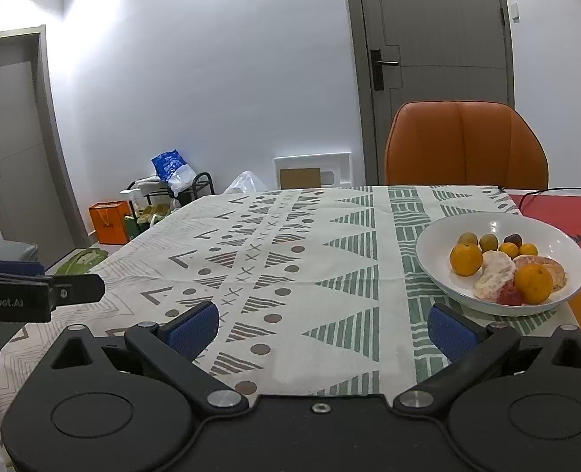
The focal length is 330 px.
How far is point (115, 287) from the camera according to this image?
1.412ft

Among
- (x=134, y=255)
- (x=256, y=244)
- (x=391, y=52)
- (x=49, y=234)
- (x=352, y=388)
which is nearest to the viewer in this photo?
(x=352, y=388)

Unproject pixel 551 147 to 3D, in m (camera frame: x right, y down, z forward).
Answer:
(1.111, -0.377, 1.038)

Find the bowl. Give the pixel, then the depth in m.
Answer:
(502,263), 0.303 m

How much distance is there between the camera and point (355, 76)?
1597 mm

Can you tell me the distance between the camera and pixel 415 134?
0.779 meters

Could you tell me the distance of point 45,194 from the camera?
7.268 feet

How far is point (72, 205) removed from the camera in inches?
93.72

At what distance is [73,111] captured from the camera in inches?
87.61

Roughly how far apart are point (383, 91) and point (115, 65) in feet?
6.294

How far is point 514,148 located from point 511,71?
3.427 feet

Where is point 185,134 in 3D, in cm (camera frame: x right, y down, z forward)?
(-71.1, -67.0, 203.6)

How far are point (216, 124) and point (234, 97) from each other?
218 mm

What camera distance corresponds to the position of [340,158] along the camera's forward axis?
5.908ft

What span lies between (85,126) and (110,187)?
0.578 metres

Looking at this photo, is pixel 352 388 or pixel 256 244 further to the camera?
pixel 256 244

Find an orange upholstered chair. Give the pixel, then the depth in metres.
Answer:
[466, 143], 0.786 metres

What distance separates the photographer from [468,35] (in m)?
1.302

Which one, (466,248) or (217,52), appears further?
(217,52)
